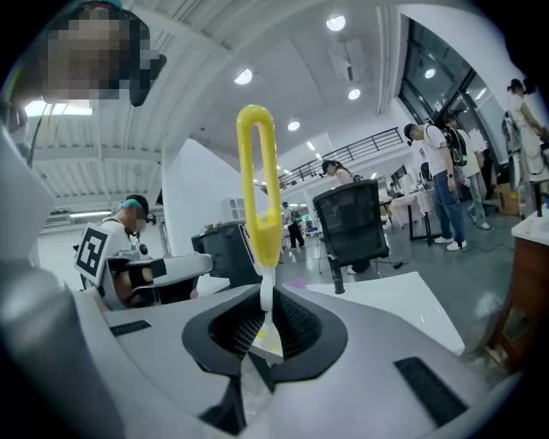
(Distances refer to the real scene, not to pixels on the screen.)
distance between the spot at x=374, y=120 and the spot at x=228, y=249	731 centimetres
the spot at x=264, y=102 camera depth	356 centimetres
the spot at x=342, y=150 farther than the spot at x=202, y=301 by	484 centimetres
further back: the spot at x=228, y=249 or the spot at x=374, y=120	the spot at x=374, y=120
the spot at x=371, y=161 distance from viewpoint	438 centimetres
